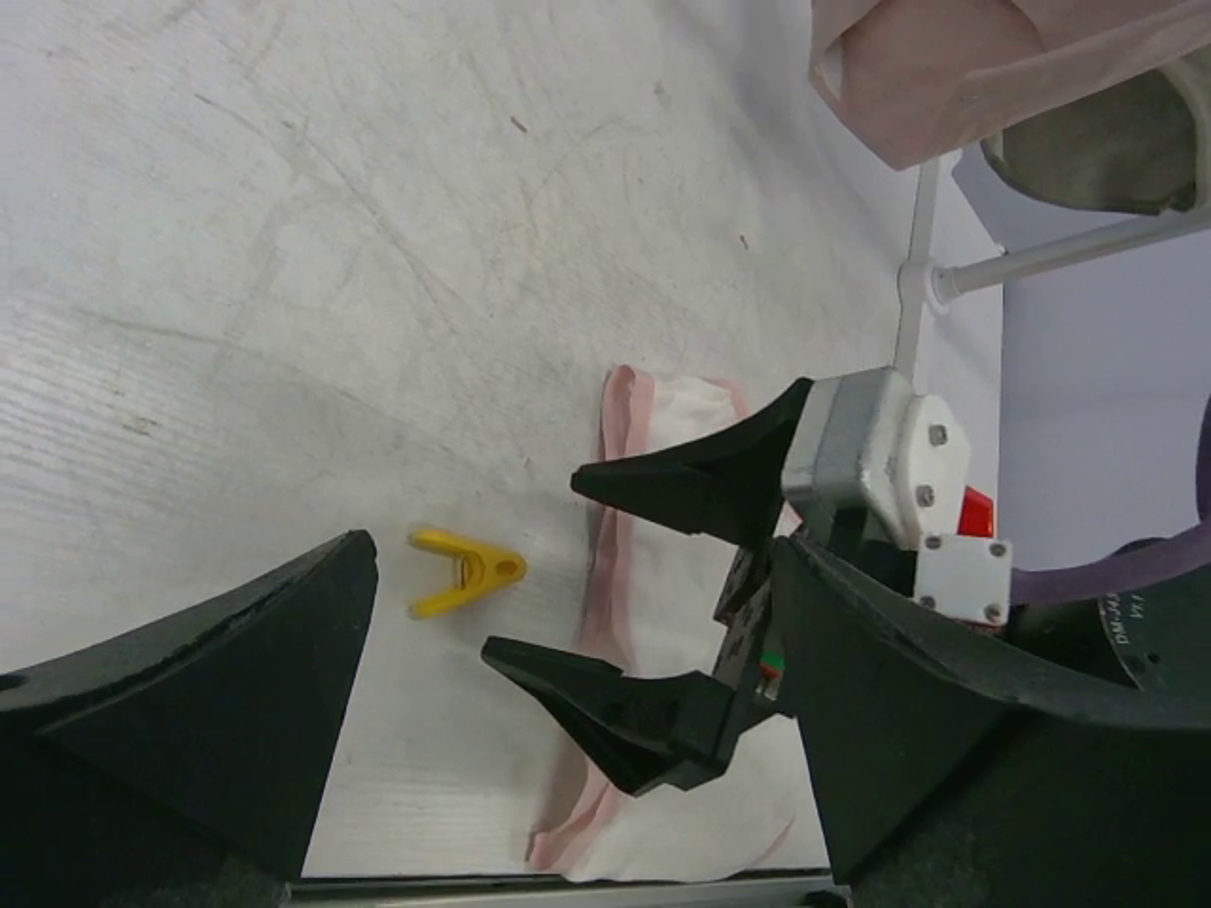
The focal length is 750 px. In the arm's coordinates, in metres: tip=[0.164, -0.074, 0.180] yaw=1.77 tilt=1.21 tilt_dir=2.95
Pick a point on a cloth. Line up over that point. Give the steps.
Cloth: pixel (657, 577)
Where the gripper would land: (260, 559)
Error right in the image ≈ 0.217 m
Error up in the image ≈ -0.004 m
Image right, in the arm's axes = (cos(yaw), sin(yaw)) = (cos(1.77), sin(1.77)) = (-0.198, 0.980)
Image up, in the arm's axes = (-sin(yaw), cos(yaw)) = (-0.980, -0.198)
Move = error right × image right + error up × image up = 0.217 × (-0.198, 0.980) + (-0.004) × (-0.980, -0.198) = (-0.039, 0.213) m
New position = tip + move = (0.164, -0.074) + (-0.039, 0.213) = (0.125, 0.139) m
Distance to move = √((-0.039)² + 0.213²) = 0.217 m
Lined up already (within 0.02 m)? 0.217 ≥ 0.02, so no
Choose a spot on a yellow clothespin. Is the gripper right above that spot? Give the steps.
Yellow clothespin: pixel (485, 568)
Where the gripper would land: (260, 559)
Error right in the image ≈ 0.091 m
Error up in the image ≈ -0.001 m
Image right, in the arm's axes = (cos(yaw), sin(yaw)) = (cos(1.77), sin(1.77)) = (-0.198, 0.980)
Image up, in the arm's axes = (-sin(yaw), cos(yaw)) = (-0.980, -0.198)
Move = error right × image right + error up × image up = 0.091 × (-0.198, 0.980) + (-0.001) × (-0.980, -0.198) = (-0.017, 0.089) m
New position = tip + move = (0.164, -0.074) + (-0.017, 0.089) = (0.147, 0.015) m
Distance to move = √((-0.017)² + 0.089²) = 0.091 m
Lined up (within 0.02 m)? 0.091 ≥ 0.02, so no
